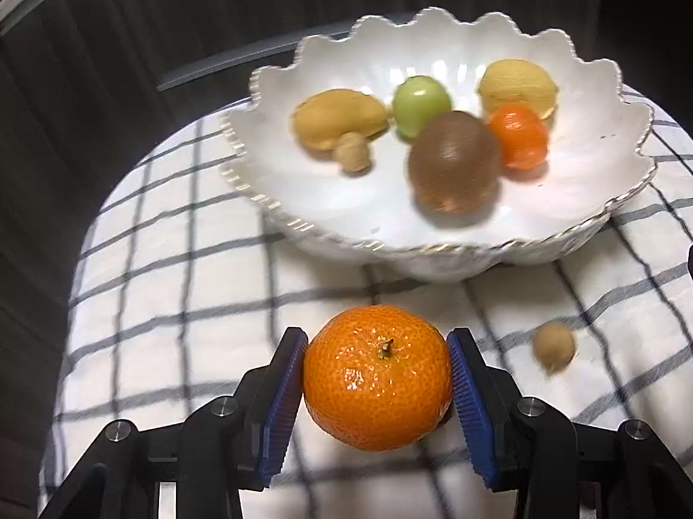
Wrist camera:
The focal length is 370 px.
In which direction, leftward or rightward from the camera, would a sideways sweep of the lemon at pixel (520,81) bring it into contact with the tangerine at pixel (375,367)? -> Leftward
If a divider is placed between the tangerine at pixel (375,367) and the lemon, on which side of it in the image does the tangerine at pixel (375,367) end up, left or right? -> Left
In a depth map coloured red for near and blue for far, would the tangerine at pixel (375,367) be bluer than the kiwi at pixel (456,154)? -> No
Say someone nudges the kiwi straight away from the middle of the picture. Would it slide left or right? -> Right
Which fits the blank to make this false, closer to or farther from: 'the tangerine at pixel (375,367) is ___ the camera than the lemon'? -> Farther from
